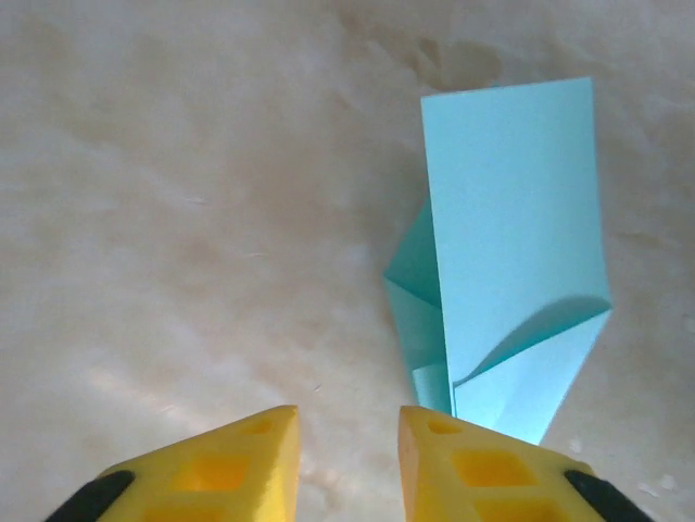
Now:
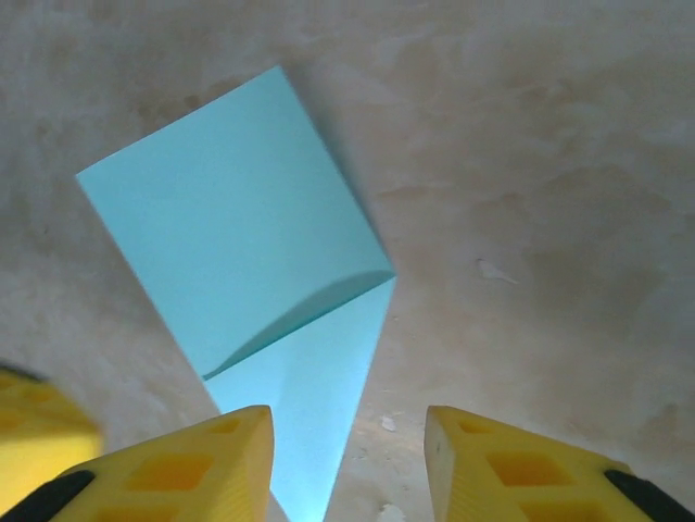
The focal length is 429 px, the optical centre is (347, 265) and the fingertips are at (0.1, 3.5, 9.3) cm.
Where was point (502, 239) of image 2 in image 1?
out of view
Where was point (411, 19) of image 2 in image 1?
[685, 89]
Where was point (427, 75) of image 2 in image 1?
[685, 145]
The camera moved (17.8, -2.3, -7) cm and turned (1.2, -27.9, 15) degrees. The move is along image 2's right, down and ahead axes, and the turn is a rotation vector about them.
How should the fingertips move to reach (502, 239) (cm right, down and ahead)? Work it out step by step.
In image 1: out of view, so can't triangulate
Depth by eye: about 16.5 cm
Right of the camera = (x - centre x) * depth / focal length = (502 - 347) * 16.5 / 429 = 6.0 cm
Down from the camera = (y - centre y) * depth / focal length = (239 - 265) * 16.5 / 429 = -1.0 cm
Offset = (right, down, depth) - fingertips = (6.0, -1.0, 16.5) - (0.1, 3.5, 9.3) = (5.9, -4.5, 7.2) cm
Would the fingertips close on that exact spot? no
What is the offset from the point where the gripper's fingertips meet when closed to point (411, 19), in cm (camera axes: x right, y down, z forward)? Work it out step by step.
In image 1: (685, 89)
Lens distortion: small
Without the rotation = (685, 89) rotated by (-1.2, 27.9, -15) degrees = (1147, -228)
Shift in x = 1147 - 411 = 736 px
Pixels from centre = 1147 - 347 = 800 px
Depth = (focal length * move right - pixels from centre * move ahead) / shift = (429 * 17.8 - 800 * (-7)) / 736 = (7636.2 - (-5600)) / 736 = 13236.2 / 736 = 18.0 cm
Right of the camera = (x - centre x) * depth / focal length = (411 - 347) * 18.0 / 429 = 2.7 cm
Down from the camera = (y - centre y) * depth / focal length = (19 - 265) * 18.0 / 429 = -10.3 cm
Offset = (right, down, depth) - fingertips = (2.7, -10.3, 18.0) - (0.1, 3.5, 9.3) = (2.6, -13.8, 8.7) cm
Would the fingertips close on that exact spot? no
